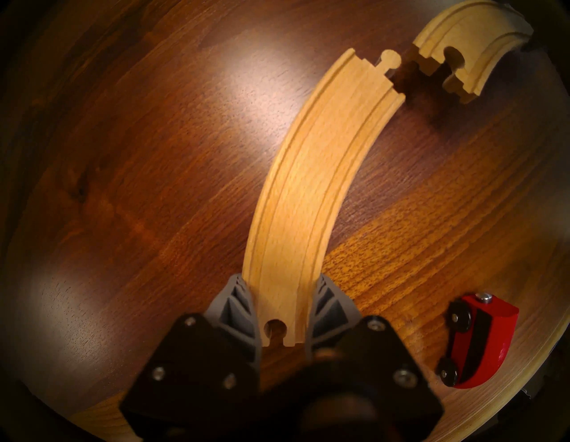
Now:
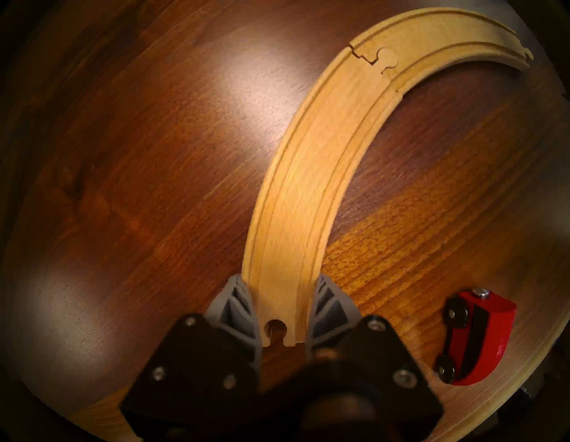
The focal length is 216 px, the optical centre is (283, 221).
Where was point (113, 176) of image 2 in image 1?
[118, 178]
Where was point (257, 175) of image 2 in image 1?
[262, 178]
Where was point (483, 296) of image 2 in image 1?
[486, 300]
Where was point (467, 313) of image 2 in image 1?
[470, 317]
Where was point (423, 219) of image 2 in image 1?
[427, 223]
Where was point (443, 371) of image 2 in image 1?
[445, 374]
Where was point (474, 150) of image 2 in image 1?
[478, 155]
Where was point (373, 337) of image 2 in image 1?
on the gripper
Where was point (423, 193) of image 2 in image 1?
[427, 197]
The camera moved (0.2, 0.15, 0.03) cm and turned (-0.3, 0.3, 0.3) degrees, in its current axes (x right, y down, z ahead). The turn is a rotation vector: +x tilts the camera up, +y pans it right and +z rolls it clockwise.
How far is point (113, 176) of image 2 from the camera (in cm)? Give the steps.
Same point in image 1: (118, 178)
Lens distortion: too large to triangulate
Depth ≈ 11.9 cm
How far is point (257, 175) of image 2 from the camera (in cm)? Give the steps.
Same point in image 1: (262, 178)
Lens distortion: small
Corrected for the turn = (262, 178) rotated by (0.3, -0.3, -0.3) degrees = (261, 177)
Disparity in x = 261 − 257 = 4 px, too small to triangulate
Depth ≈ 11.8 cm
